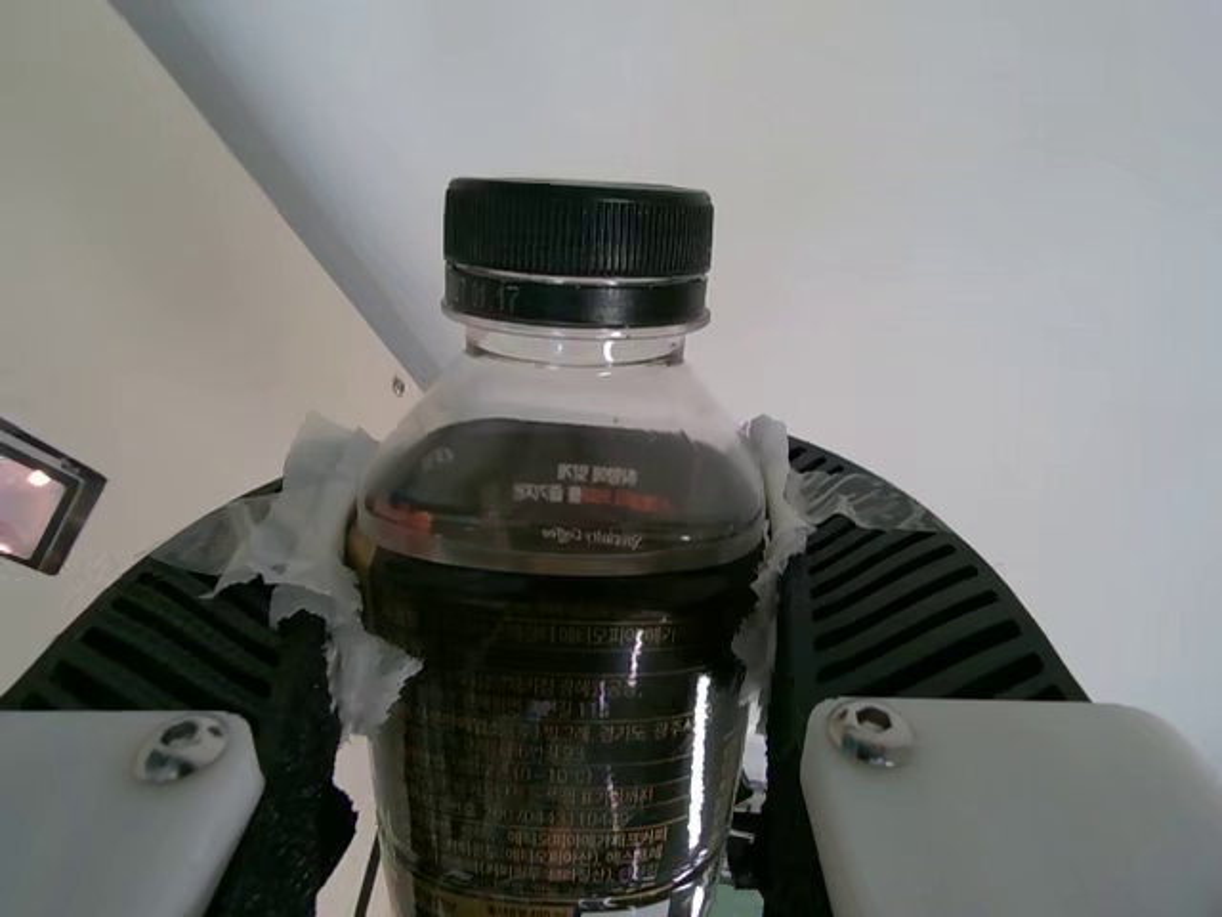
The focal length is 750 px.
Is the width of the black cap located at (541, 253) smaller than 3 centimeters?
yes
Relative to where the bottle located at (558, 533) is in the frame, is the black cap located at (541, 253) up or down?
up
